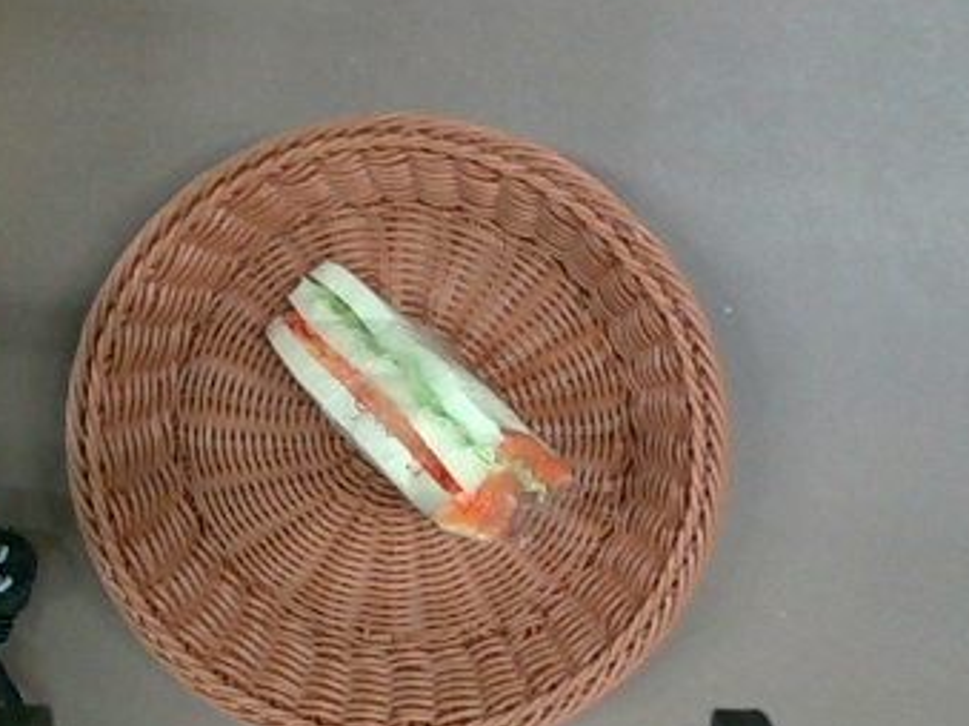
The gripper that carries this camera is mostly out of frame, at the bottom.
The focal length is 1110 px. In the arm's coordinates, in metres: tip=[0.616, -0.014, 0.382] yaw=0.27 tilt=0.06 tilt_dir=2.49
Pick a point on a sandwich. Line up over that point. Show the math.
Sandwich: at (407, 398)
Going straight down, the gripper lands at: (463, 419)
Offset right in the picture ≈ -0.023 m
Offset up in the picture ≈ 0.005 m
Picture right, in the arm's axes = (cos(yaw), sin(yaw)) = (cos(0.27), sin(0.27)) = (0.964, 0.267)
Picture up, in the arm's axes = (-sin(yaw), cos(yaw)) = (-0.267, 0.964)
Move = offset right × picture right + offset up × picture up = -0.023 × (0.964, 0.267) + 0.005 × (-0.267, 0.964) = (-0.024, -0.001) m
New position = tip + move = (0.616, -0.014) + (-0.024, -0.001) = (0.592, -0.015) m
Length of the move = √((-0.024)² + (-0.001)²) = 0.024 m
Lined up before moving (within 0.02 m)? 0.024 ≥ 0.02, so no
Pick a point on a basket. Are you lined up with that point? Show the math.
Basket: at (207, 527)
Going straight down, the gripper lands at: (463, 419)
Offset right in the picture ≈ -0.129 m
Offset up in the picture ≈ -0.068 m
Picture right, in the arm's axes = (cos(yaw), sin(yaw)) = (cos(0.27), sin(0.27)) = (0.964, 0.267)
Picture up, in the arm's axes = (-sin(yaw), cos(yaw)) = (-0.267, 0.964)
Move = offset right × picture right + offset up × picture up = -0.129 × (0.964, 0.267) + (-0.068) × (-0.267, 0.964) = (-0.106, -0.100) m
New position = tip + move = (0.616, -0.014) + (-0.106, -0.100) = (0.510, -0.114) m
Length of the move = √((-0.106)² + (-0.100)²) = 0.146 m
Lined up (within 0.02 m)? 0.146 ≥ 0.02, so no
